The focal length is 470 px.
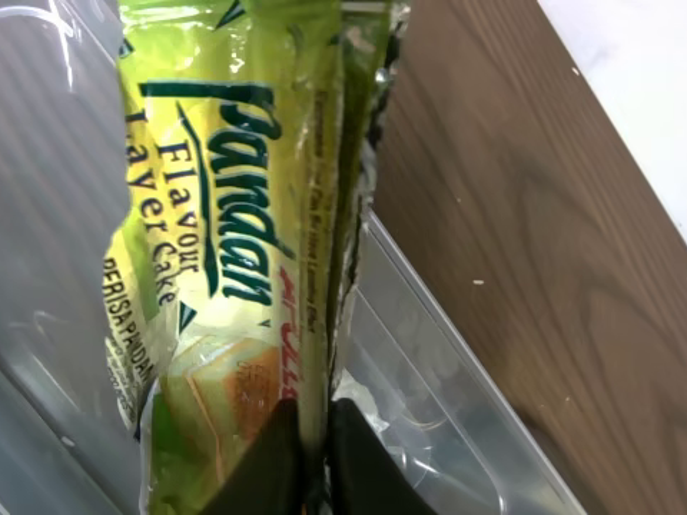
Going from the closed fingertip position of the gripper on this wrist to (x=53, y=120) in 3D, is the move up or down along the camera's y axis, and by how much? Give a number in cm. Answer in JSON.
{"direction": "up", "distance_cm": 9.5}

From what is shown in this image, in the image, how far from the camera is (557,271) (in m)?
0.304

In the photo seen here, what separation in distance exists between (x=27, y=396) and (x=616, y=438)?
0.331 metres

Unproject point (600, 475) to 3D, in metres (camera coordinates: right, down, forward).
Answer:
(0.157, 0.134, 0.294)

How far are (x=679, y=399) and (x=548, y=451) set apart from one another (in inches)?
4.64

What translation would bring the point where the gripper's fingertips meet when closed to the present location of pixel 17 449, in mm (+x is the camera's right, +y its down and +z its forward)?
(-125, 44, 83)

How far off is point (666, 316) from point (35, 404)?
0.383 m

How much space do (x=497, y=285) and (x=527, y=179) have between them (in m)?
0.074

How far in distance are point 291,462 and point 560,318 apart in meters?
0.273

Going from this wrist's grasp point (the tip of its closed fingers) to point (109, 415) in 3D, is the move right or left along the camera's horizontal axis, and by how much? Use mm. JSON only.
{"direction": "left", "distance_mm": 93}

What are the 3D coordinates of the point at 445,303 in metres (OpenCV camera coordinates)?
(0.057, 0.026, 0.268)

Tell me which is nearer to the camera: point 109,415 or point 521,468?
point 109,415

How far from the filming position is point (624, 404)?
310mm

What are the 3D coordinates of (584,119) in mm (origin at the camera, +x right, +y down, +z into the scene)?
(165, -95, 330)

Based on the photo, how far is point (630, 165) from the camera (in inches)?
13.43

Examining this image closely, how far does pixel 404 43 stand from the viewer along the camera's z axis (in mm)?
281

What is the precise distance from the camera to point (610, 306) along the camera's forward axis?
317 mm

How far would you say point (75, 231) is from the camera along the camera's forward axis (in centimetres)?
19.7

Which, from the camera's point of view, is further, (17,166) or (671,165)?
(671,165)

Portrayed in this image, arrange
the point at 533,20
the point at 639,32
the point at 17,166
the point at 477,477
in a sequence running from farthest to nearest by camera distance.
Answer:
the point at 533,20, the point at 639,32, the point at 477,477, the point at 17,166

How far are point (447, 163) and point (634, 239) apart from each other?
15.5cm

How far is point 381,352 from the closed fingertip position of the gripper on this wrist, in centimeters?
15.6

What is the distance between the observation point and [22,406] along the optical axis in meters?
0.180

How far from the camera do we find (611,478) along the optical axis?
0.977 feet

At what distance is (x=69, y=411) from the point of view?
187 mm

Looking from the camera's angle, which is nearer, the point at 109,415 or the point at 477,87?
the point at 109,415

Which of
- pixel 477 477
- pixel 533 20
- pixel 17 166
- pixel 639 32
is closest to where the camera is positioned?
pixel 17 166
